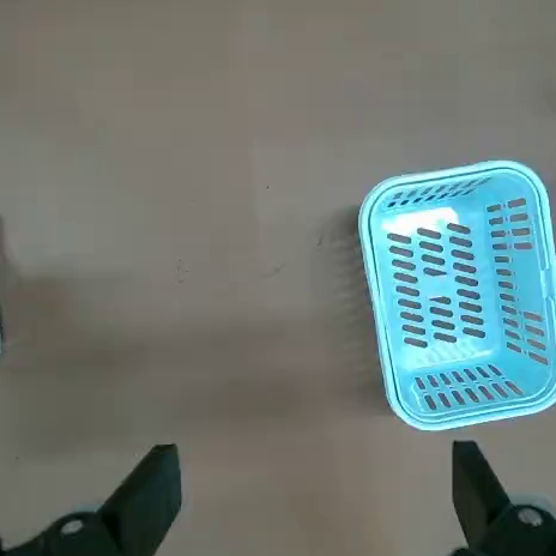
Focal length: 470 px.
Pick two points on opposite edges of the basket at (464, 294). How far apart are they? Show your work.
True size ≈ 27.2 cm
Edge pixels: (446, 170), (486, 421)
Size in pixels = √((486 - 446)² + (421 - 170)²) = 254 px
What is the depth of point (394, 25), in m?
0.615
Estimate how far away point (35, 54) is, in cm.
60.6
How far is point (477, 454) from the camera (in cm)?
12.9
